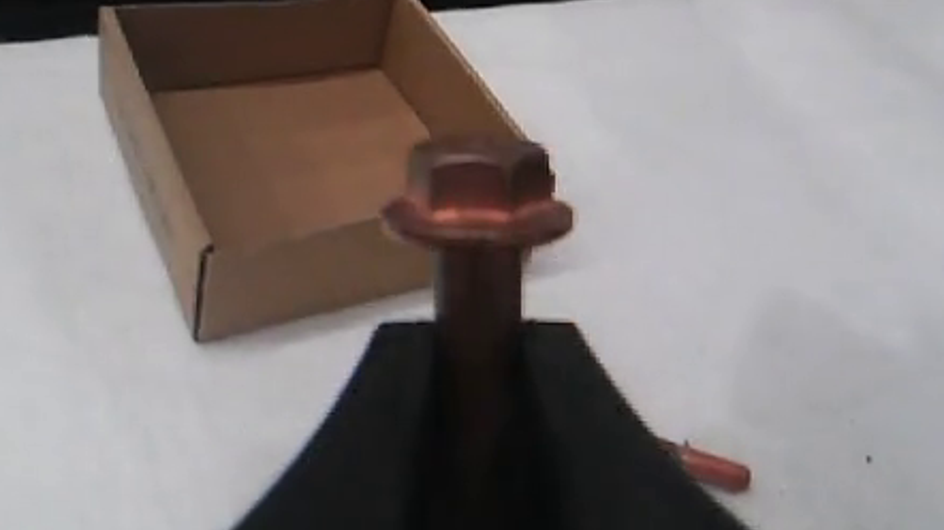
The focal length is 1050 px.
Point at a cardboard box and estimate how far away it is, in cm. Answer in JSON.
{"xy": [265, 116], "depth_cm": 48.9}
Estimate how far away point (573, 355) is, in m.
0.105
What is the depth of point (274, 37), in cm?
49.5
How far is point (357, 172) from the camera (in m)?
0.474
